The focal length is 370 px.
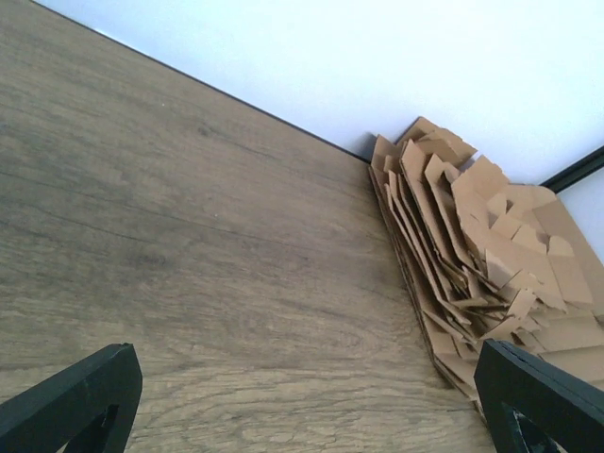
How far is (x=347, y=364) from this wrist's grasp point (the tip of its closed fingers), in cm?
30.3

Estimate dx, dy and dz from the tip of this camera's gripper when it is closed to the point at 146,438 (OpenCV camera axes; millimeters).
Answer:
(-105, 102, 145)

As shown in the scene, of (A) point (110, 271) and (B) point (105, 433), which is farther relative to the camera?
(A) point (110, 271)

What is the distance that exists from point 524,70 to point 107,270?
0.65 metres

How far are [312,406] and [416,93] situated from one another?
0.49m

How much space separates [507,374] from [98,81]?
44.2 cm

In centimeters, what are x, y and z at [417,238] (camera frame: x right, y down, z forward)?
(15.7, 1.2, 52.0)

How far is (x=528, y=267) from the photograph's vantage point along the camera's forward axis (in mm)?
720

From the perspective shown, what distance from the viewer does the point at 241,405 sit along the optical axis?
0.950 feet

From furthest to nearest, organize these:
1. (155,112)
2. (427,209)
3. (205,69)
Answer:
(427,209) > (205,69) > (155,112)

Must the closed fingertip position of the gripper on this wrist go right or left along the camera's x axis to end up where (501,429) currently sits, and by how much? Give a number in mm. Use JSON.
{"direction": "right", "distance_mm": 44}

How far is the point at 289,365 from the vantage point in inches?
13.17

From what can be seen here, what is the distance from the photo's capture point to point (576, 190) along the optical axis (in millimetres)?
819

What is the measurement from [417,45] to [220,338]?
0.47m

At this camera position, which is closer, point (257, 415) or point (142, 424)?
point (142, 424)

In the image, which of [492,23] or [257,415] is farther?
[492,23]

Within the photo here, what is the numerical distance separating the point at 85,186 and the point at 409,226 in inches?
15.64

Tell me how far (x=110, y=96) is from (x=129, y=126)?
0.04m

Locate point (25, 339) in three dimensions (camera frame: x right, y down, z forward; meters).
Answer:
(-0.176, 0.069, 0.230)

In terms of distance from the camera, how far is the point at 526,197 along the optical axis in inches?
32.28

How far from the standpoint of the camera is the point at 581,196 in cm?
80.8

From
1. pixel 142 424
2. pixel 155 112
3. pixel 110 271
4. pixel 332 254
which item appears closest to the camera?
pixel 142 424

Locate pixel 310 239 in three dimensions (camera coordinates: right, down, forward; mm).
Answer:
(6, 11, 450)

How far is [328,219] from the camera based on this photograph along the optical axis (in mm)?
494

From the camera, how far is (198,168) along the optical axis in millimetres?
402

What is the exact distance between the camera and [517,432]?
0.260 ft

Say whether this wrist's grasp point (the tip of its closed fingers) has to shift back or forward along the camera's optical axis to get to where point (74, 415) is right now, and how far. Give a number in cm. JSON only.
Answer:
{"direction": "back", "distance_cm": 2.5}
